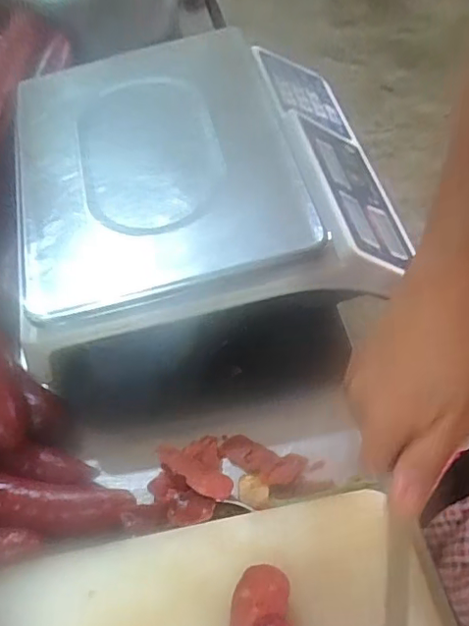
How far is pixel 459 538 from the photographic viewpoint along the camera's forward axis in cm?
32.2

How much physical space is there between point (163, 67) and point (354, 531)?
469mm

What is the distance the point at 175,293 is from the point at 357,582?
241 mm

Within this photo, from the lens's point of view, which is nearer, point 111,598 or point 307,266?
point 111,598

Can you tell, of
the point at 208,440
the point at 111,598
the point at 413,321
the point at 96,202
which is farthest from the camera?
the point at 96,202

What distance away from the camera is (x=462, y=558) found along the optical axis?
31.3 centimetres

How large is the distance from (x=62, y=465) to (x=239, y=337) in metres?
0.20

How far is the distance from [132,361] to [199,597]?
9.10 inches

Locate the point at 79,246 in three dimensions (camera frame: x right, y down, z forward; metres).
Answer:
(-0.119, -0.043, 0.452)

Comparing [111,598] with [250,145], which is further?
[250,145]

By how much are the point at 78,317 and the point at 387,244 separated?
0.26 meters

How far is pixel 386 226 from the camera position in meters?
0.51

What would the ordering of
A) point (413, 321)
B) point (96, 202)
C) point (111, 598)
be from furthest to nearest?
point (96, 202) → point (111, 598) → point (413, 321)

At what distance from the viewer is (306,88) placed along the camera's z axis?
65.3cm

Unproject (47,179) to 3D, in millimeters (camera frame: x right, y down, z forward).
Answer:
(-159, -103, 514)

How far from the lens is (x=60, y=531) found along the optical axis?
36.3cm

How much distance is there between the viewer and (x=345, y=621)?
30.7cm

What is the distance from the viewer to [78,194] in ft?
1.62

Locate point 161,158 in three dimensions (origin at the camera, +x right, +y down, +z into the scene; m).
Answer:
(-0.061, -0.117, 0.510)

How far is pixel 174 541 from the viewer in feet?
1.17

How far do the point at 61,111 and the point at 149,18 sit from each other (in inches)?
11.16

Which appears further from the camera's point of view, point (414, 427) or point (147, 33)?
point (147, 33)

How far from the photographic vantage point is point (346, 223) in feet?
1.48
